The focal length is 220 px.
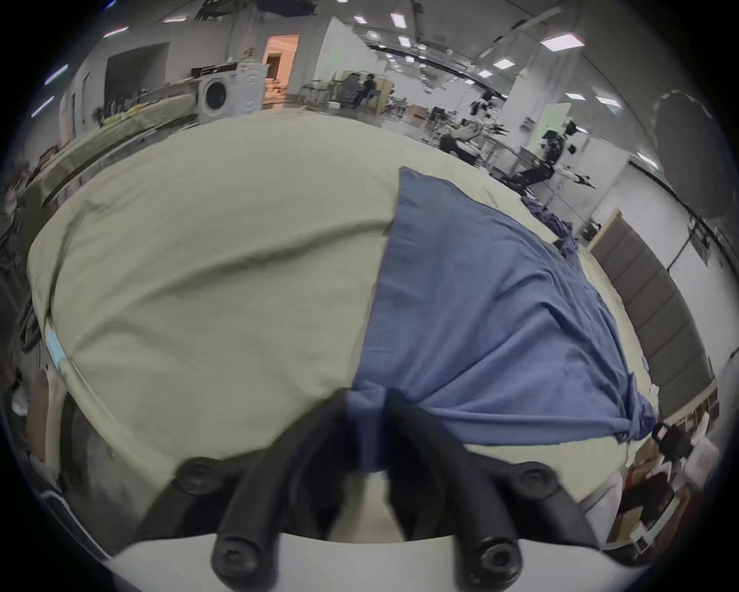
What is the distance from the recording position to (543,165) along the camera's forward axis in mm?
1752

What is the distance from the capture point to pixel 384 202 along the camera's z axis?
0.861 feet

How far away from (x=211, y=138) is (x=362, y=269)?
0.497m

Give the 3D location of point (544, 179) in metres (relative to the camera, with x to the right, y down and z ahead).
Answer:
(2.119, -1.432, 1.833)

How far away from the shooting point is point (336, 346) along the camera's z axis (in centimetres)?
13.0

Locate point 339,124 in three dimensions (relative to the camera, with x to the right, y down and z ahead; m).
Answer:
(-0.106, -0.604, 0.608)

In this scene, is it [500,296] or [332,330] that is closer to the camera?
[332,330]

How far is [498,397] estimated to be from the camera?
0.143 m

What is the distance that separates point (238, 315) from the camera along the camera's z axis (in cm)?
12.0

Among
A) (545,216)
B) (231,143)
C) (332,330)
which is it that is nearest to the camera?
(332,330)

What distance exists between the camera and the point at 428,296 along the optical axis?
0.175 meters

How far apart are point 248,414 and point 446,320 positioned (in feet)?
0.490

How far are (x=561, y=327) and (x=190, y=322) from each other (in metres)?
0.376

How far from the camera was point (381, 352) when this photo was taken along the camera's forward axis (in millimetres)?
134

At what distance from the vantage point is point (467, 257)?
0.230 metres

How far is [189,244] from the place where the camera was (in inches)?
5.41

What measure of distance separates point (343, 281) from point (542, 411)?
0.695 ft

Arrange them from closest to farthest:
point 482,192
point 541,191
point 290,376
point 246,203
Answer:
1. point 290,376
2. point 246,203
3. point 482,192
4. point 541,191

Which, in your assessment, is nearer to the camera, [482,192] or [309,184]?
[309,184]

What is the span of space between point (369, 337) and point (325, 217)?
13.0 cm

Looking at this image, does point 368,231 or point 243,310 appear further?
point 368,231

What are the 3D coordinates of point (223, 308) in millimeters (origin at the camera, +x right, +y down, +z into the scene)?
(-93, 7, 119)

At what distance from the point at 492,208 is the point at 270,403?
507 mm
